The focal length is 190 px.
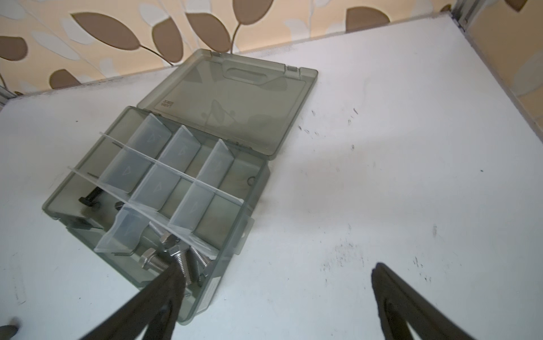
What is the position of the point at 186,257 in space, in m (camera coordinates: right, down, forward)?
(-0.125, 0.118, 0.259)

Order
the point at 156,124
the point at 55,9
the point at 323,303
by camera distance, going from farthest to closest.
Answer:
the point at 55,9, the point at 156,124, the point at 323,303

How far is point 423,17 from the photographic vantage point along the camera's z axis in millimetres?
404

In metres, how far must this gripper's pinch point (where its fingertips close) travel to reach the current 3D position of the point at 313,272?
0.169

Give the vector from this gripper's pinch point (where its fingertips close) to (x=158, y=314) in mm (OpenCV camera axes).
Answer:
(-48, 7, -16)

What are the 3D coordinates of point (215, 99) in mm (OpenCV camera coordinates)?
(-126, -122, 382)

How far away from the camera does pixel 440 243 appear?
0.752 feet

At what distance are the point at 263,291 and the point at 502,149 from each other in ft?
1.212

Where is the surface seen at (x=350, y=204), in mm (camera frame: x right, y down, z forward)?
(100, 51, 265)

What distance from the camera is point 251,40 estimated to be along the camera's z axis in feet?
1.488

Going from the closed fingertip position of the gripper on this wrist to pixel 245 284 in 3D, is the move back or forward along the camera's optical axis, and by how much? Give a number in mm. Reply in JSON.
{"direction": "forward", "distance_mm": 150}

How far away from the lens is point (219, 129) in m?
0.349

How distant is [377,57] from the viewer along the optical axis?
37.2 centimetres

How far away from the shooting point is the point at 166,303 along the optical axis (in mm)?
81

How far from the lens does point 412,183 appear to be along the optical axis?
0.262 metres

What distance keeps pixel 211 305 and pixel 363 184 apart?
253mm

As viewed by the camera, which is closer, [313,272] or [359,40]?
[313,272]

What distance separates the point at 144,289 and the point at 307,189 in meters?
0.231

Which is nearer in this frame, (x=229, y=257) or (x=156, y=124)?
(x=229, y=257)

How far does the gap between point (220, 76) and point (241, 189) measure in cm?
25.2

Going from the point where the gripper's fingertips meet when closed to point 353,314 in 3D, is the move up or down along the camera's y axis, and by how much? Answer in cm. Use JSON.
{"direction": "down", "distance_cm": 10.7}

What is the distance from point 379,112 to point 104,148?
0.481 m

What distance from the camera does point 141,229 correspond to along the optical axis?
284mm

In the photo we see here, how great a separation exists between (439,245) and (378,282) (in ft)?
0.679

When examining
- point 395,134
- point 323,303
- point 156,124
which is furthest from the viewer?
point 156,124

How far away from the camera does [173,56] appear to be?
0.479 metres

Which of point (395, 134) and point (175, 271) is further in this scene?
point (395, 134)
